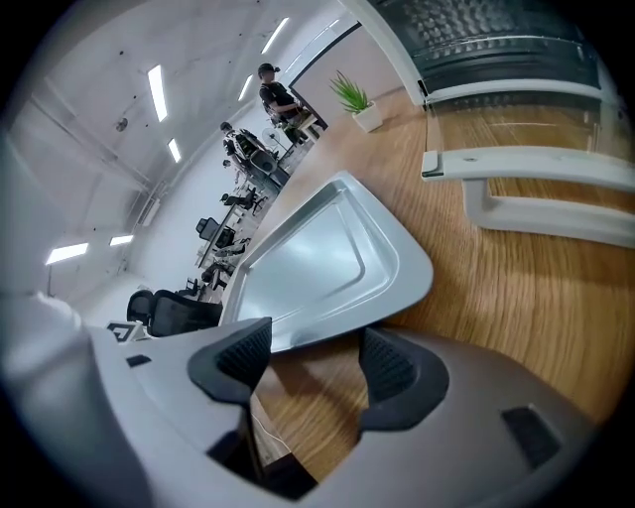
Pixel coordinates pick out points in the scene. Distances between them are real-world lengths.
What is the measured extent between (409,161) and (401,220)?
0.091 meters

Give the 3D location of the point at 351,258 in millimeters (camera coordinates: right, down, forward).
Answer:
(30, 9, 126)

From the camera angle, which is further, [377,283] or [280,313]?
[280,313]

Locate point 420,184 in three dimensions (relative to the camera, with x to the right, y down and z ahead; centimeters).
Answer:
(10.5, -6.5, 12.7)

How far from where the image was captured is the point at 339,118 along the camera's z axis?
48.0 cm

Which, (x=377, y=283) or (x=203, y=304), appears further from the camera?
(x=203, y=304)

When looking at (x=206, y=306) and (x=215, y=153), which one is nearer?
(x=206, y=306)

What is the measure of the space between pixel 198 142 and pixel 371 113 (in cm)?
561.8

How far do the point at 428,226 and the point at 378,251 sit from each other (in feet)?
0.155

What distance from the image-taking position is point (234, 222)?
340.5 cm

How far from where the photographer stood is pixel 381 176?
17.2 centimetres

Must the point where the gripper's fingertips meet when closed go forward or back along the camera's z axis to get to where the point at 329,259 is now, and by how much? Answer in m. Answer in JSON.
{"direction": "forward", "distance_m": 0.032}

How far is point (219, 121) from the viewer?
339.7 centimetres

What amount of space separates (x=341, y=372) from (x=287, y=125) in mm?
2577

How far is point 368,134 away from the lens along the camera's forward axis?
0.835 ft

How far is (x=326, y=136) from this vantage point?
44.5 cm

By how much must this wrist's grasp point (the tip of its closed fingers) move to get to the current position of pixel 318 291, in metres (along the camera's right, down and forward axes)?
(0.009, -0.014, 0.024)

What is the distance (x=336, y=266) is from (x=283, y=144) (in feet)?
18.634

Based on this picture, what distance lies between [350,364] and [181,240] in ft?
16.437

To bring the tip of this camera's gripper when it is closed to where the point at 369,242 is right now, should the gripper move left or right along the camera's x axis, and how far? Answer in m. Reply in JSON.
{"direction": "right", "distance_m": 0.052}

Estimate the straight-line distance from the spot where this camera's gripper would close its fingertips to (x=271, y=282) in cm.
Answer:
8.6

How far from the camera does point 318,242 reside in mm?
154

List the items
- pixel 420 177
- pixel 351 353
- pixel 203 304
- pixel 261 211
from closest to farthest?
pixel 351 353
pixel 420 177
pixel 203 304
pixel 261 211

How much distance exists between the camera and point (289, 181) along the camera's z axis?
45.2 centimetres

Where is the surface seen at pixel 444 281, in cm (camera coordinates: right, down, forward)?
(8.6, 2.2, 8.1)

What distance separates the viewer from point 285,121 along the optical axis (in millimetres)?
1734

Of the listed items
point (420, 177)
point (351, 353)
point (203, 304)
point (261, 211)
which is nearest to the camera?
point (351, 353)
